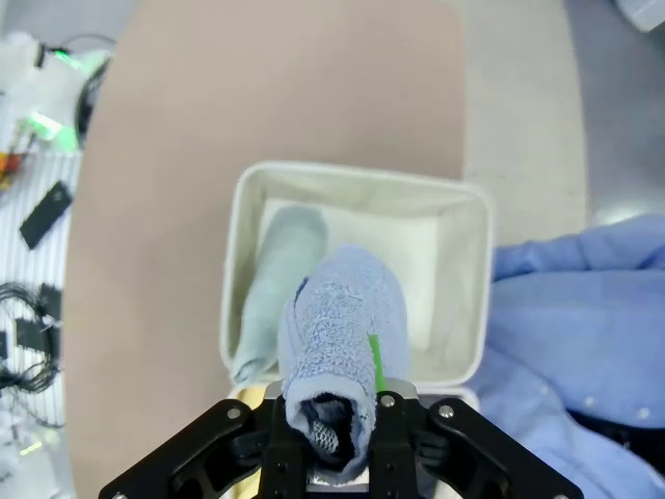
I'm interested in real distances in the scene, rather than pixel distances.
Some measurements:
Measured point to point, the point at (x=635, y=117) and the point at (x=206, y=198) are 238.1 cm apart.
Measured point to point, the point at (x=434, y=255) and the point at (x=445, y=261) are 2.5 cm apart.
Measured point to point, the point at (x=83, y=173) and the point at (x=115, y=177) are 6.4 cm apart.
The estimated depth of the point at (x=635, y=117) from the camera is 160.6 cm.
